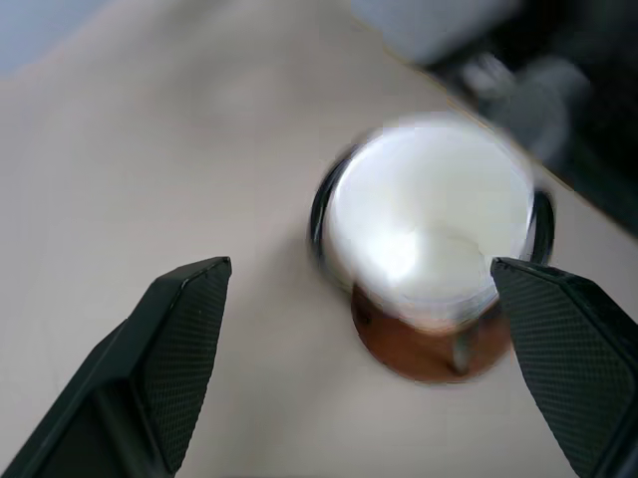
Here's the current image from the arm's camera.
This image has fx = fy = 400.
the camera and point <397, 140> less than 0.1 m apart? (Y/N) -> N
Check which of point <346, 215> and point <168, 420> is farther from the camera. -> point <346, 215>
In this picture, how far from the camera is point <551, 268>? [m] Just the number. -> 0.086
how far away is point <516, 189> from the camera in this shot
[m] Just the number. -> 0.155
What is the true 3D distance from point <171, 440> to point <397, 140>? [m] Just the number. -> 0.148
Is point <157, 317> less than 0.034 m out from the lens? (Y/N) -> N
